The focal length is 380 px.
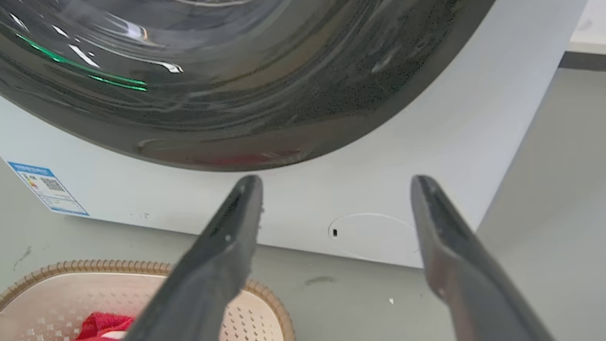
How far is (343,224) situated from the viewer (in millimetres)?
463

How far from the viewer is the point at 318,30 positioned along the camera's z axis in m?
0.258

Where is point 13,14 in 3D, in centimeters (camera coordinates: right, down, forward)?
(-24.5, -13.2, 32.6)

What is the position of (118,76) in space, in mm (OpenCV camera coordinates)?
(-164, -84, 345)

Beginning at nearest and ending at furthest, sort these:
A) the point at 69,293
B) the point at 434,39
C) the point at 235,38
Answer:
the point at 434,39, the point at 235,38, the point at 69,293

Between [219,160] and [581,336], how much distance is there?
49.6cm

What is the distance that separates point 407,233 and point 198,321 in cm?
40.1

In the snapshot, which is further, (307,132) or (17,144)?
(17,144)

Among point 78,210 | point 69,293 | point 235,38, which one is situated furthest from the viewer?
point 78,210

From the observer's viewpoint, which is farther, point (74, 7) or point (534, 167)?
point (534, 167)

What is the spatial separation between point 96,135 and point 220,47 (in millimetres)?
164

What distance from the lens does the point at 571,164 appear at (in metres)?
0.645

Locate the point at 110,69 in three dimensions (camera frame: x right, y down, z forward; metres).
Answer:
(-0.171, -0.090, 0.344)

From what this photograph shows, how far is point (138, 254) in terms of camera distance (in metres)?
0.588

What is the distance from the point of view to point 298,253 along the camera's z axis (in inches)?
22.23

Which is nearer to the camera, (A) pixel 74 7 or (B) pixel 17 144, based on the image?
(A) pixel 74 7

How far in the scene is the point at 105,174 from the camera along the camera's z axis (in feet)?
1.641

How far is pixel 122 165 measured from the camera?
0.474 meters

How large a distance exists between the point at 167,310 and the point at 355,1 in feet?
0.695

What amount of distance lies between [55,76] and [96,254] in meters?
0.338

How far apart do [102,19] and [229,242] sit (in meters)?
0.327

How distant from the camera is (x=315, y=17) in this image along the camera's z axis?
0.255 metres

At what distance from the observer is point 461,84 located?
28.5 cm
